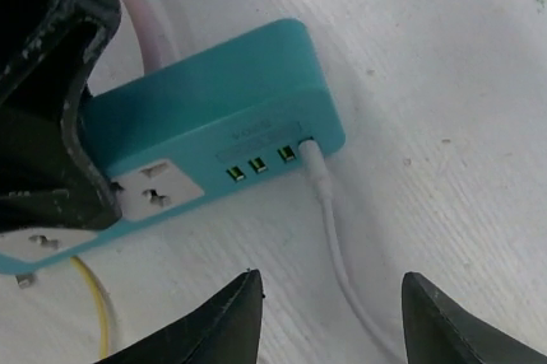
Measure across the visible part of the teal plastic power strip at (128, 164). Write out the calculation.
Physical span: about 5.5 cm
Edges: (100, 95), (152, 222)
Apparent span = sqrt((152 - 100)^2 + (222 - 95)^2) = 137 px
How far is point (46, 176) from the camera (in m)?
0.14
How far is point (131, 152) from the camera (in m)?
0.17
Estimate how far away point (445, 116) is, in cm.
21.6
